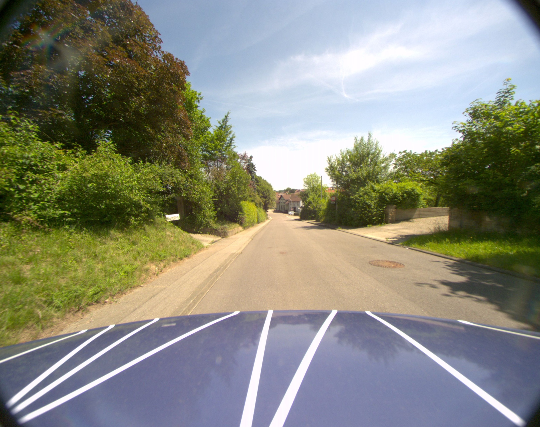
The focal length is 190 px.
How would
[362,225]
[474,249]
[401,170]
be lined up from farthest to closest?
[401,170] → [362,225] → [474,249]

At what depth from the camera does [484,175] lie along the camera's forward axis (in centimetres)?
686

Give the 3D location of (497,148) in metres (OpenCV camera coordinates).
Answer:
(7.80, -2.32, 6.53)

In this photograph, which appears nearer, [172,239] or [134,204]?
[134,204]

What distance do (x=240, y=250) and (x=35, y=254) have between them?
20.1 ft

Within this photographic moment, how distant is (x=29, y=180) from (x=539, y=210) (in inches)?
515

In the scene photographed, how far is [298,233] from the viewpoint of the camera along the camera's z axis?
14.8 metres

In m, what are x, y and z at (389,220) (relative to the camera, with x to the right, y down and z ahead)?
(8.72, 0.37, 13.91)

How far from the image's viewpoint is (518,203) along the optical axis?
6.11 metres

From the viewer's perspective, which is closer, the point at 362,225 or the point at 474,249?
the point at 474,249

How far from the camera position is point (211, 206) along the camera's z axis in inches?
495

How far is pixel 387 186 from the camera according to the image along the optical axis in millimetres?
14340

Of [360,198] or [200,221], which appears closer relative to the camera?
[200,221]

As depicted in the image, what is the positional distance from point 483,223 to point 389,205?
6499mm

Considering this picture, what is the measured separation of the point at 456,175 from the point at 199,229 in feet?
41.7

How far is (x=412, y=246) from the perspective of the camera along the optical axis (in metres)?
7.58

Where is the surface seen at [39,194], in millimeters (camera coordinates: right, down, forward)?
(-4332, -405, 3545)

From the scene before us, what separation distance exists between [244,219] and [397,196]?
39.6 feet

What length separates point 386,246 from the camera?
27.1 feet

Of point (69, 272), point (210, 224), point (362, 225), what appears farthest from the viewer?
point (362, 225)

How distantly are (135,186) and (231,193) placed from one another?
7000 mm

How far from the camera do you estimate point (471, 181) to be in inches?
296

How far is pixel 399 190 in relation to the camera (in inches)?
539
